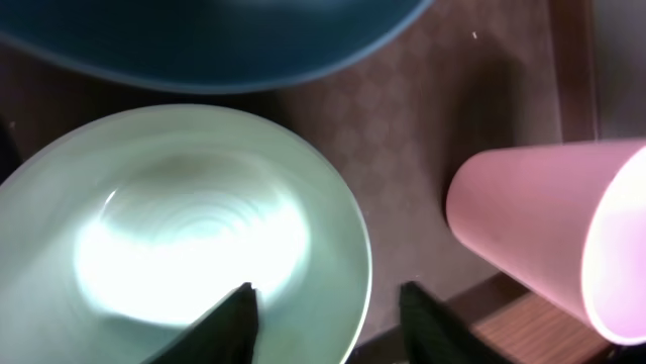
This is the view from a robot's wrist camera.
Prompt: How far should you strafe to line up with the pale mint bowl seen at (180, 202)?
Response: 2.1 in to the left

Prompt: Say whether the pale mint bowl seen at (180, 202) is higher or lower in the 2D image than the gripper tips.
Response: higher

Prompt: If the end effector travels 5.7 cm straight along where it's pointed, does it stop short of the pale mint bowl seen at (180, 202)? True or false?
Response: false

